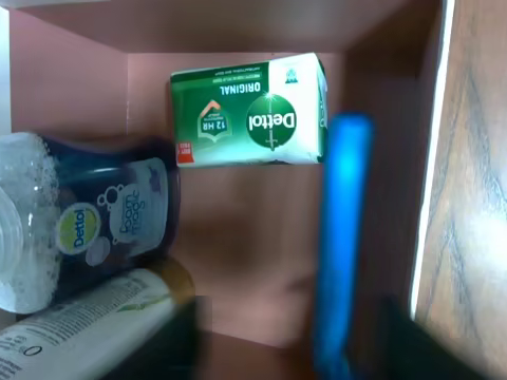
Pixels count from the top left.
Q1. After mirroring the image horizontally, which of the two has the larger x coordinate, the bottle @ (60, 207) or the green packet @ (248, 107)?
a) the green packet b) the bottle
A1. b

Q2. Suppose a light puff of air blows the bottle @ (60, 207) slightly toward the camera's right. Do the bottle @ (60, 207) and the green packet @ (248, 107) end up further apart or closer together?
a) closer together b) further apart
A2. a

